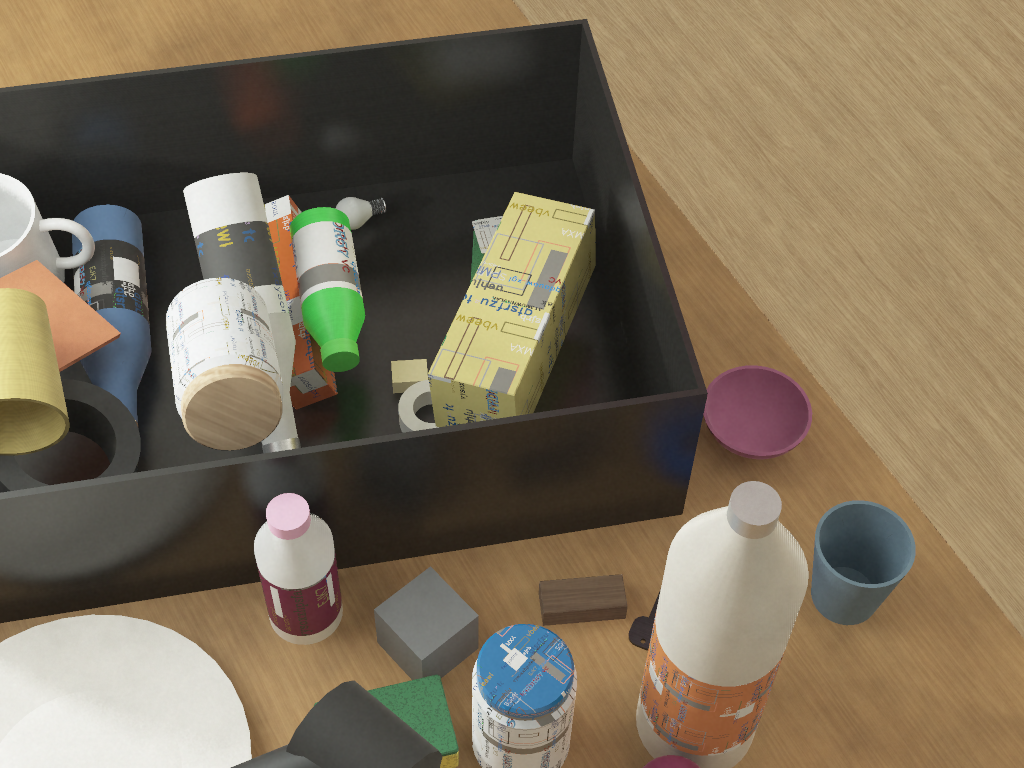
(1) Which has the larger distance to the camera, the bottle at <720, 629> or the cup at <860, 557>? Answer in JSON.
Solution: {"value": "cup"}
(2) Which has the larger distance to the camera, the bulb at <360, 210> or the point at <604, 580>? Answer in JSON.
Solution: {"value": "bulb at <360, 210>"}
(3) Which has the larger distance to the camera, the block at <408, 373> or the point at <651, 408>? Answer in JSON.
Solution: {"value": "block at <408, 373>"}
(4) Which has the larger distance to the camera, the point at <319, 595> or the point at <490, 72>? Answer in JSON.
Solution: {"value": "point at <490, 72>"}
